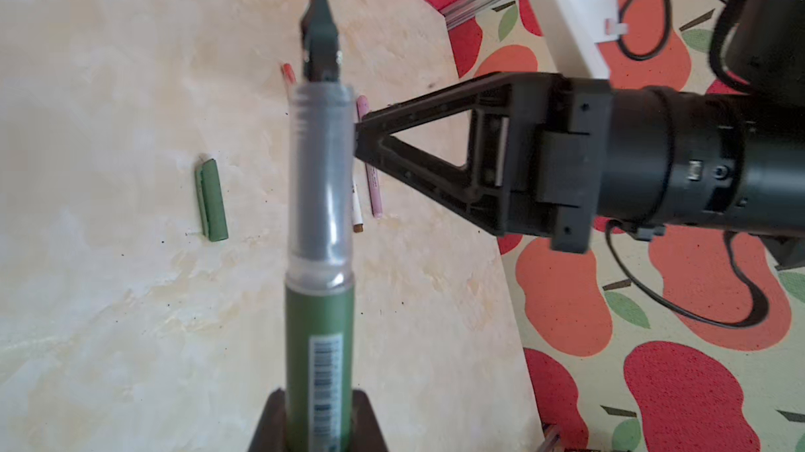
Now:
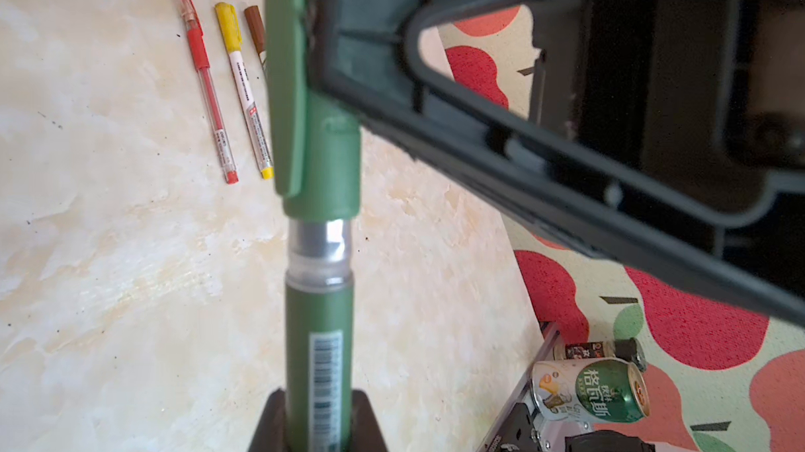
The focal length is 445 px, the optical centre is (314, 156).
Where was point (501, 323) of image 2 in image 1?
[507, 410]
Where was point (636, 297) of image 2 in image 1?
[635, 412]
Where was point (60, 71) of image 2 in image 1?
[214, 129]
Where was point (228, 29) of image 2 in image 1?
hidden
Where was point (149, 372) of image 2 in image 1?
[245, 367]
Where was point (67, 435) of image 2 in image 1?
[192, 398]
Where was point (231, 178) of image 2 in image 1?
hidden
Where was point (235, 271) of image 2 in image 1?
hidden
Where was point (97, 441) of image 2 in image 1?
[209, 409]
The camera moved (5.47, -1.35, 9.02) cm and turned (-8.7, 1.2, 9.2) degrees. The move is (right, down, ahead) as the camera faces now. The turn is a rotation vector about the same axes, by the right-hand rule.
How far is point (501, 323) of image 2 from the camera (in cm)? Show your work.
Same point in image 1: (507, 410)
Lens distortion: small, but non-square pixels can throw off triangulation
Depth by eye ≈ 56.7 cm
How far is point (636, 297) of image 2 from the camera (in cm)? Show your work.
Same point in image 1: (635, 412)
Lens distortion: small, but non-square pixels can throw off triangulation
Depth by eye ≈ 62.9 cm
